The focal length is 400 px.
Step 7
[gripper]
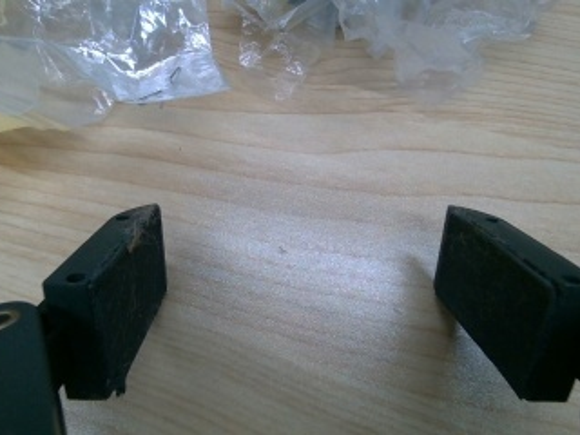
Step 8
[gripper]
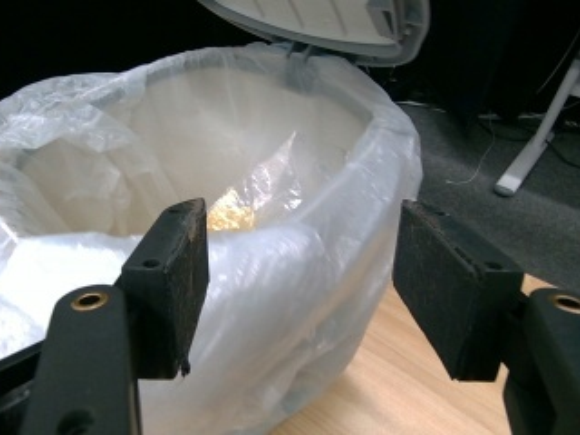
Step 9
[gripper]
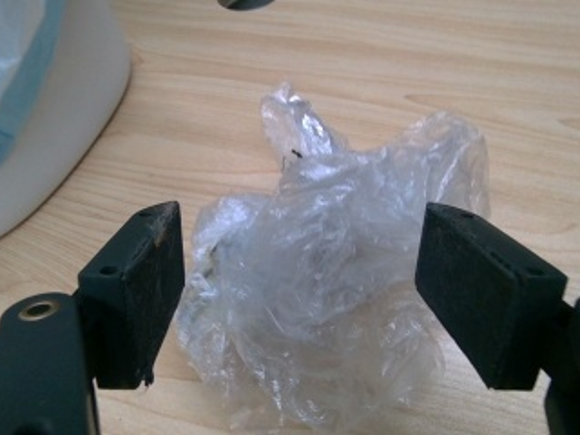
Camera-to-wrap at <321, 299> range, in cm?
14.1 cm
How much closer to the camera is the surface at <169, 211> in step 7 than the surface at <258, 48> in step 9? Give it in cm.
14.4 cm
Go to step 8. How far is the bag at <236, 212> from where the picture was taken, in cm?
29.4 cm
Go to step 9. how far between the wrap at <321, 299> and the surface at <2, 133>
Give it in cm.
14.8 cm
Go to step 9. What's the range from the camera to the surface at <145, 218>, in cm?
8.9 cm
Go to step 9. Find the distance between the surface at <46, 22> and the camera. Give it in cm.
15.5 cm
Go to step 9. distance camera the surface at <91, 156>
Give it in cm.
21.8 cm
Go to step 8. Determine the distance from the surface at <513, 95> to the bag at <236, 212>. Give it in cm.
170.8 cm
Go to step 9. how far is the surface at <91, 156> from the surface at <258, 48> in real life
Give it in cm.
12.6 cm
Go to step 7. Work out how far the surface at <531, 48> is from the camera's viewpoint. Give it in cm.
15.4 cm
